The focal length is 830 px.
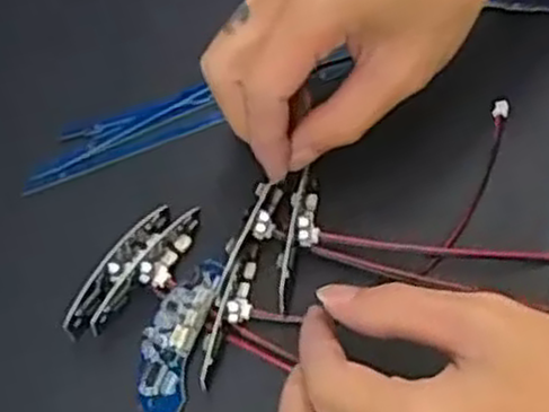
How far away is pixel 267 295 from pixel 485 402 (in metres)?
0.12

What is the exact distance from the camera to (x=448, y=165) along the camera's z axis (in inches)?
14.57

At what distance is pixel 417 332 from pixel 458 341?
0.01 m

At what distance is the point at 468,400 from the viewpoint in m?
0.25

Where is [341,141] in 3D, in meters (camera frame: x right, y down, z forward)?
(0.026, -0.025, 0.326)

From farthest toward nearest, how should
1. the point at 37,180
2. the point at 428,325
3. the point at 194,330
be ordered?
1. the point at 37,180
2. the point at 194,330
3. the point at 428,325

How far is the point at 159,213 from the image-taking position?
1.190ft

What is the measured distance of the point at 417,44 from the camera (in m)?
0.30

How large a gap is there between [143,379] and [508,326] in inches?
6.02

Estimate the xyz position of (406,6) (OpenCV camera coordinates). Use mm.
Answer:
(48, -72, 295)

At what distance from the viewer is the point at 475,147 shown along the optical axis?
37.2 cm

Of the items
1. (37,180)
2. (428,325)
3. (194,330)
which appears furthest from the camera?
(37,180)

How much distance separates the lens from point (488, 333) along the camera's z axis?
0.892 ft

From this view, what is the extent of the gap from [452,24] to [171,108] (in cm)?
14.7

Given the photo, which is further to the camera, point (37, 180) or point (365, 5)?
point (37, 180)

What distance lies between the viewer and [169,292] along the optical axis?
1.164 ft

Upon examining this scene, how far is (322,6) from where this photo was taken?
28.4 centimetres

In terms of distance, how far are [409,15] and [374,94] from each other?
0.03 m

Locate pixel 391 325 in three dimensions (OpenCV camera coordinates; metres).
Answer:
(0.040, 0.040, 0.281)

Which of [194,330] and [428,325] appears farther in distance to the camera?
[194,330]

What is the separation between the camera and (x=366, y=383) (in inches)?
10.47
